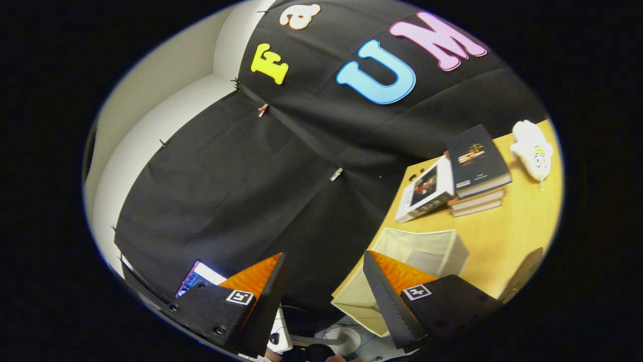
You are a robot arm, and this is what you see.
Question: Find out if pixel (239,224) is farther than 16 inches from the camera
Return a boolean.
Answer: true

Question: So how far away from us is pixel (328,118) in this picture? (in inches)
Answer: about 34.7 inches

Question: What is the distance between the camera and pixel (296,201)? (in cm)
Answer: about 95.9 centimetres

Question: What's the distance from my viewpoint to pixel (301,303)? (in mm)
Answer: about 759 millimetres

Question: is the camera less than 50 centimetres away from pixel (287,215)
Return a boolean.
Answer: false

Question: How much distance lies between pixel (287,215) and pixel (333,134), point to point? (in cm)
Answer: about 62.5 centimetres

